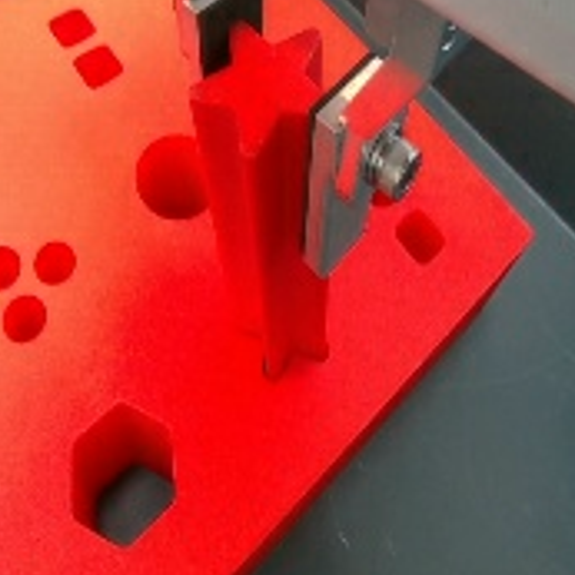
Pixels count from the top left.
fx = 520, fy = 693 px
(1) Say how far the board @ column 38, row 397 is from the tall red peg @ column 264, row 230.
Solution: About 96 mm apart.
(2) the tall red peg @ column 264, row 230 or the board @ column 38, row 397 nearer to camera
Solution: Closer: the tall red peg
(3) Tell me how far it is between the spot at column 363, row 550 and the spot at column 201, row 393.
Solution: 91 mm or so.
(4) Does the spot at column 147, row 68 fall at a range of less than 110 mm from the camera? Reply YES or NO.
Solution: NO
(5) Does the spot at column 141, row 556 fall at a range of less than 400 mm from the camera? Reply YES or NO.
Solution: YES
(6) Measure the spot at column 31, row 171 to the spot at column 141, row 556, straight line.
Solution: They're about 126 mm apart.
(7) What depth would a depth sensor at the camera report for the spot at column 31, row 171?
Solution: Roughly 208 mm from the viewpoint.
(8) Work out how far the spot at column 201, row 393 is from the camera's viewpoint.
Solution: Close to 182 mm.
